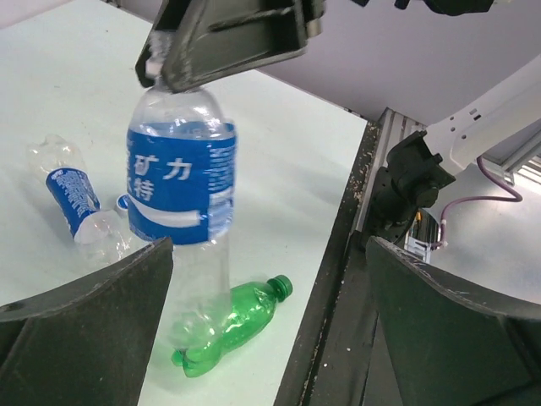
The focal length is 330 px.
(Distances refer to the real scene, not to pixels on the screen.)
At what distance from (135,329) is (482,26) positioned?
0.744 m

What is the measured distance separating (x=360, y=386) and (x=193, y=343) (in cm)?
21.0

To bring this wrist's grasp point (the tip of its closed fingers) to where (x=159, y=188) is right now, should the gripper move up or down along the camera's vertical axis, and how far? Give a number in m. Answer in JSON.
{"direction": "up", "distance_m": 0.027}

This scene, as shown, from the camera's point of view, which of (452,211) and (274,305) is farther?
(452,211)

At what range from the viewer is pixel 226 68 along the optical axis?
7.07 inches

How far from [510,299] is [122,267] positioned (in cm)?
11.1

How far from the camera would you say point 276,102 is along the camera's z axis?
2.245 ft

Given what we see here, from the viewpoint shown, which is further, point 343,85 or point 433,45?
point 343,85

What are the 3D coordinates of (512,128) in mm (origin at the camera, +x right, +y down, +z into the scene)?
(289, -93, 394)

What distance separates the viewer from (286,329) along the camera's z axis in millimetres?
414

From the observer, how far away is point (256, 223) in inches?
19.53

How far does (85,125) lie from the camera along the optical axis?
1.725 ft

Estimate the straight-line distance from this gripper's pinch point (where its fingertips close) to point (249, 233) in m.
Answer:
0.336

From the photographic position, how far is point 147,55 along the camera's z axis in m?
0.185

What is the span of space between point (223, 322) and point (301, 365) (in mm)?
123

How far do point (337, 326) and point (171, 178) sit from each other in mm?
332

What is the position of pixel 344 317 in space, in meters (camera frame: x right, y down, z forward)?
(0.094, 0.149, 0.438)

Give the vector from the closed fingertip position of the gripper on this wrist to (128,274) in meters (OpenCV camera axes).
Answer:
(-0.044, 0.004, -0.044)

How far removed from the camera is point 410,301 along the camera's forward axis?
0.102m

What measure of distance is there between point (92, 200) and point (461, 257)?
0.566 m

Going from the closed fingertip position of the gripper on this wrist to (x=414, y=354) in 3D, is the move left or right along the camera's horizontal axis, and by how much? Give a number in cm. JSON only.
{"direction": "right", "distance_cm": 4.5}

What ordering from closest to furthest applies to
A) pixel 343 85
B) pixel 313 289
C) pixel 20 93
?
pixel 313 289, pixel 20 93, pixel 343 85

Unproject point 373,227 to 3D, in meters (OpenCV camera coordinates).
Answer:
(0.161, 0.035, 0.531)

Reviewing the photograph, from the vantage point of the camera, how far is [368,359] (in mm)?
411

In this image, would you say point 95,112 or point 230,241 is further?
point 95,112

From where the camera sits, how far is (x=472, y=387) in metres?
0.072

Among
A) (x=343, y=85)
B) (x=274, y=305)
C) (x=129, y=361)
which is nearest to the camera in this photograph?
(x=129, y=361)
